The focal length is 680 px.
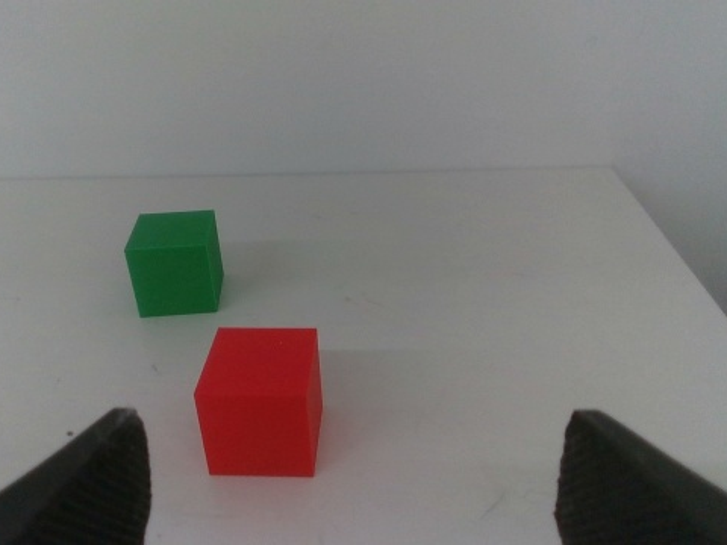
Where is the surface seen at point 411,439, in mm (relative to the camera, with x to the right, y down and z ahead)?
(23, 83, 341)

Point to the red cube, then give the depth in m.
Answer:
[262,401], 0.292 m

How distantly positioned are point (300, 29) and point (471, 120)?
0.559ft

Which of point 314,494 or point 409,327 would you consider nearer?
point 314,494

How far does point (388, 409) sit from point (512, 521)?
0.278 feet

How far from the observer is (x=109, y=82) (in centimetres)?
59.5

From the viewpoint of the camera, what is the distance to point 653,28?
22.98 inches

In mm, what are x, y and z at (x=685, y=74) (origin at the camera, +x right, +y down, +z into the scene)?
(273, -168, 604)

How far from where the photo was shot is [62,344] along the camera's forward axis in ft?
1.307

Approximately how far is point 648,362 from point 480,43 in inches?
12.40

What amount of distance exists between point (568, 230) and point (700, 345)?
0.495 feet

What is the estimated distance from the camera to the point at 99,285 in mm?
463

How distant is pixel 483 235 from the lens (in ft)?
1.734

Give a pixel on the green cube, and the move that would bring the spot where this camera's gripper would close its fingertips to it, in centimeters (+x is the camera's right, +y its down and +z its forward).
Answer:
[174,261], offset (-11.5, -3.8, 29.5)

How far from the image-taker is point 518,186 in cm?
60.6

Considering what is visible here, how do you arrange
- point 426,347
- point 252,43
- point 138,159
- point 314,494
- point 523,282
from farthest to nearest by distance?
point 138,159 > point 252,43 > point 523,282 > point 426,347 > point 314,494

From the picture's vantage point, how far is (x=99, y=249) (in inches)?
19.87

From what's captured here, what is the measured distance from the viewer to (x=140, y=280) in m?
0.418

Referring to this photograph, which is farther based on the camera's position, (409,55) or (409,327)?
(409,55)
